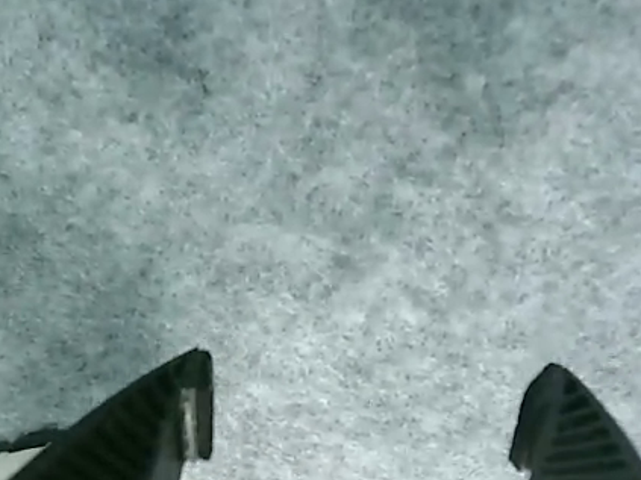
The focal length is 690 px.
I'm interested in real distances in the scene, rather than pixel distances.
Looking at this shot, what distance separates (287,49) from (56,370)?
4.07 inches

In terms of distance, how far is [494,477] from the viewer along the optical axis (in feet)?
0.65

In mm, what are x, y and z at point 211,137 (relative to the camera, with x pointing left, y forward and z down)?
(24, 148, -22)

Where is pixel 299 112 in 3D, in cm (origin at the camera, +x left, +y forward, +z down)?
(0.5, 14.6, -2.7)

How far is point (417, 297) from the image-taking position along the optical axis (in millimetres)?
168

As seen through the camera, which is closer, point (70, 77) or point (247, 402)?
point (70, 77)

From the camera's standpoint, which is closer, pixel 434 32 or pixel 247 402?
pixel 434 32

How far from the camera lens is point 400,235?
0.524ft

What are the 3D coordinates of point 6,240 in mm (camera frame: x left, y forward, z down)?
(74, 159, 0)

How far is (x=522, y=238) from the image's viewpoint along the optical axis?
0.527ft

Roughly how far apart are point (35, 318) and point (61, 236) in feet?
0.08

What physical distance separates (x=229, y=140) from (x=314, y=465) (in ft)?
0.32

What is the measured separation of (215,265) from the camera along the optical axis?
0.16 m

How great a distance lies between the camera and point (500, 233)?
0.16 m

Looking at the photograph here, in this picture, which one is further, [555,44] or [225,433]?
[225,433]

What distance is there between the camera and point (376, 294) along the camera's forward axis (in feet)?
0.55

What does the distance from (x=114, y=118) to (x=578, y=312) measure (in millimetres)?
117

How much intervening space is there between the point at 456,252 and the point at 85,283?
90 millimetres

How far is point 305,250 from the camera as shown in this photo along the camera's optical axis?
16.2 centimetres

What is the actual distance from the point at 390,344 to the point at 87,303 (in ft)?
0.25

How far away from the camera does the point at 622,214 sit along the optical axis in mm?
158
